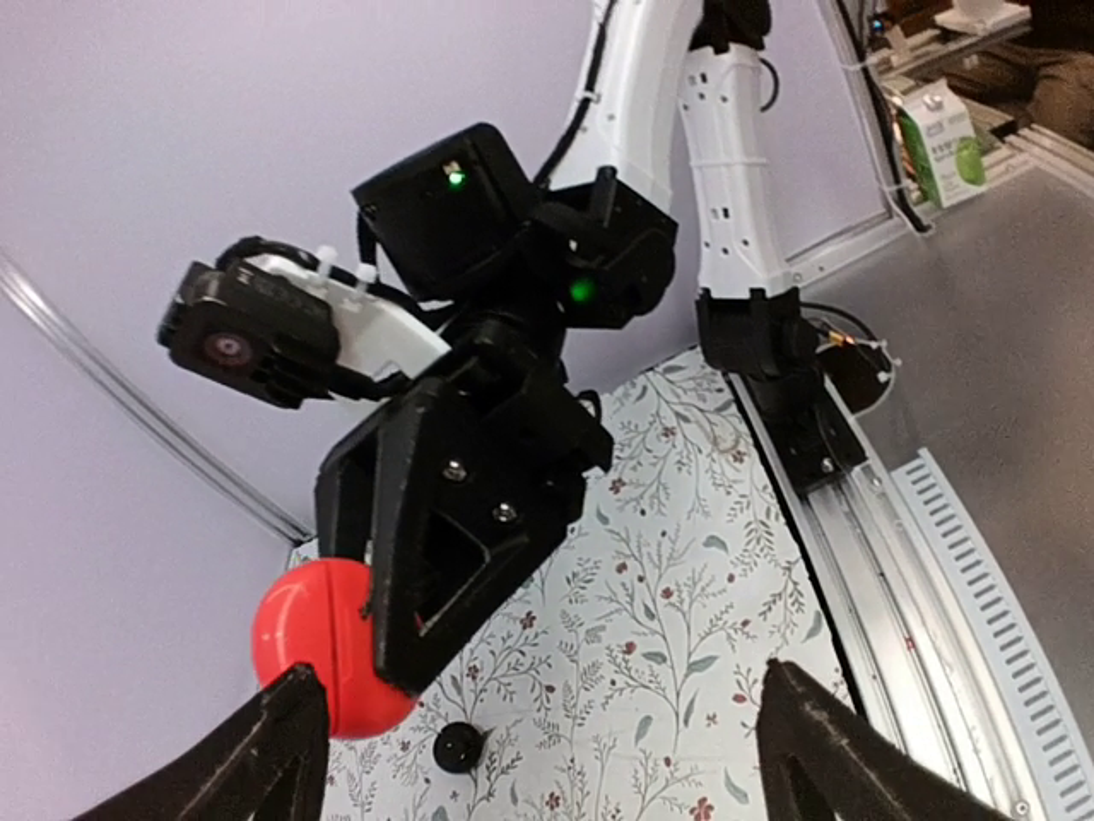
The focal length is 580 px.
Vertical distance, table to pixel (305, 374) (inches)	14.6
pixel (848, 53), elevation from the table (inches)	8.5
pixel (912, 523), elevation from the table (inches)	0.0
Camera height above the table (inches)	16.6
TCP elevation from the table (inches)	13.2
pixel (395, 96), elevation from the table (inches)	16.0
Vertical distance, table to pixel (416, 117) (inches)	14.7
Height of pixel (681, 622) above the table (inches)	0.0
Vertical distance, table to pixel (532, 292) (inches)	12.1
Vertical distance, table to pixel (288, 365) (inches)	14.8
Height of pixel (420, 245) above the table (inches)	14.2
